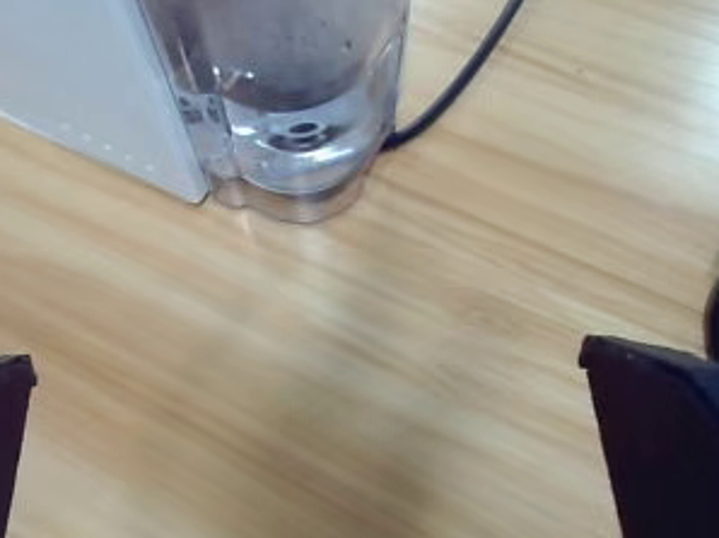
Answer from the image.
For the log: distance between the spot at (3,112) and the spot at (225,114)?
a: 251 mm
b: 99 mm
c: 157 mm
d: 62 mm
c
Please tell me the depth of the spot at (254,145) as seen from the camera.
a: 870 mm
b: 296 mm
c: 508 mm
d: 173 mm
b
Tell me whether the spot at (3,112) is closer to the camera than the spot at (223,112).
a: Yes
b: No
b
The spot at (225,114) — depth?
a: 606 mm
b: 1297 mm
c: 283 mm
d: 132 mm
c
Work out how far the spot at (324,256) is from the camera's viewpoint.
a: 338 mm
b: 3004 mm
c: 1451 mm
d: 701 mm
a
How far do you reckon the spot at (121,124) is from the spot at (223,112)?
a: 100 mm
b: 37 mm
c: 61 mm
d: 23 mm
c
